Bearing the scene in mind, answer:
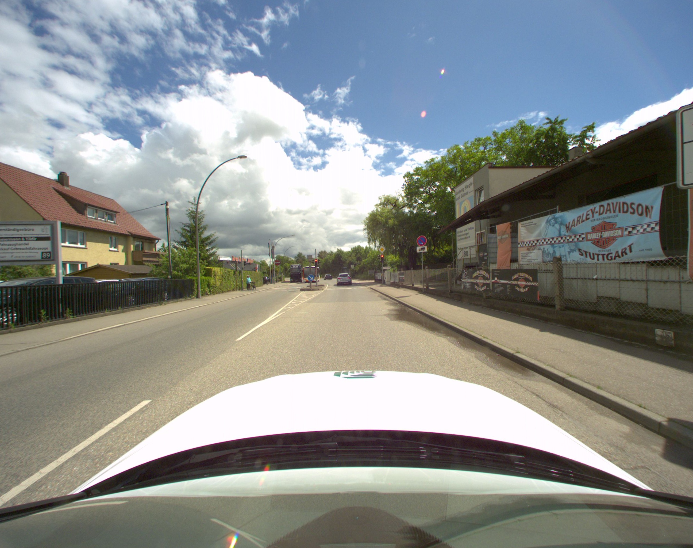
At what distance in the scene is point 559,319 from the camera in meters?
5.99

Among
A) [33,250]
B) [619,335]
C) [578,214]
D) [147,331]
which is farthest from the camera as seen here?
[33,250]

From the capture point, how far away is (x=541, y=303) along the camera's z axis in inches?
314

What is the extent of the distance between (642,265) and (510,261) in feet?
13.5

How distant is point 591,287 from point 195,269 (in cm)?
2256

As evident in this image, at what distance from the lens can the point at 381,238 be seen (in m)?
32.1

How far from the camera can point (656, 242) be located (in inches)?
196

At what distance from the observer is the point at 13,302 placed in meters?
7.90

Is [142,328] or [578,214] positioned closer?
[578,214]

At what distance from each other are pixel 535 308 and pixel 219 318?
1011cm

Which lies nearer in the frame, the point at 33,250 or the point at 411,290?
the point at 33,250

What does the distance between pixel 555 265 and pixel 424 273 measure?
29.8 meters

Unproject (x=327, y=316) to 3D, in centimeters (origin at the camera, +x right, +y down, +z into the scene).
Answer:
(-83, 152, 898)

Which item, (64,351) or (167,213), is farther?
(167,213)

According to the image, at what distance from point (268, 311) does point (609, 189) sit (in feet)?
38.0

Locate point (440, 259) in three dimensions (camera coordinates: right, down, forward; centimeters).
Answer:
(1279, -181, 3716)

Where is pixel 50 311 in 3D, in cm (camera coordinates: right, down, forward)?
(-1021, 131, 879)

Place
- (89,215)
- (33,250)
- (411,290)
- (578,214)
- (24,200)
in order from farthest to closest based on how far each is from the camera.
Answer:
(89,215)
(24,200)
(411,290)
(33,250)
(578,214)

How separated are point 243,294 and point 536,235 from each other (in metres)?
20.7

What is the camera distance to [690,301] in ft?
15.0

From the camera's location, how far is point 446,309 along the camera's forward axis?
30.2 feet

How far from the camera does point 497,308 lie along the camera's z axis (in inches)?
330

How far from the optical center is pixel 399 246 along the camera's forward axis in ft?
124
